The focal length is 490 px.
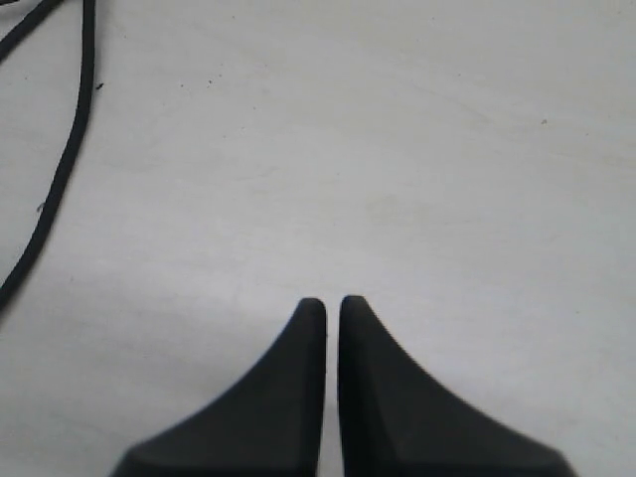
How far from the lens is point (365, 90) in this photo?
0.29m

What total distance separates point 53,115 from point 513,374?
28.7cm

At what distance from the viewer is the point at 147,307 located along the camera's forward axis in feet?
0.84

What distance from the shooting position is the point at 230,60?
29.3 centimetres

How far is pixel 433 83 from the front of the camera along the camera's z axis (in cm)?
29.9

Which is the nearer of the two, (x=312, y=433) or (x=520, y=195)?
(x=312, y=433)

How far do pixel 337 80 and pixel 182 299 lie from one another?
0.15m

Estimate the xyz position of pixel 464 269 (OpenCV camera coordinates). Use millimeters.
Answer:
(82, 28, 271)

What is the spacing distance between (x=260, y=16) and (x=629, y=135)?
23.5cm

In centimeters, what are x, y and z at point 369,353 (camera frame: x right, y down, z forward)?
(0.9, 2.4, 8.7)

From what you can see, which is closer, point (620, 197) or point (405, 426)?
point (405, 426)

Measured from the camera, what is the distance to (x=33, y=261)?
0.837 ft

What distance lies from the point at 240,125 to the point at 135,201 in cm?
7.2

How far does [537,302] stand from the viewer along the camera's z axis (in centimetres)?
27.0

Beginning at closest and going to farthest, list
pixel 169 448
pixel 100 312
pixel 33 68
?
pixel 169 448
pixel 100 312
pixel 33 68

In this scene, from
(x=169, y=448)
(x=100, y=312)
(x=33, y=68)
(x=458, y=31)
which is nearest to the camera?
(x=169, y=448)

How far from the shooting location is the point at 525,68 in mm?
306

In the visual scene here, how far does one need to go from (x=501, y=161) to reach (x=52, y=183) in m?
0.25

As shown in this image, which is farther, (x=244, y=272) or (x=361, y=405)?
(x=244, y=272)

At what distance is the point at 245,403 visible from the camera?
0.228 feet

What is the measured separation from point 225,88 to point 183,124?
0.107ft

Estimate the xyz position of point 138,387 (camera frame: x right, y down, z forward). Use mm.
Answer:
(-89, 84, 245)

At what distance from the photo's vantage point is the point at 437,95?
0.973 feet
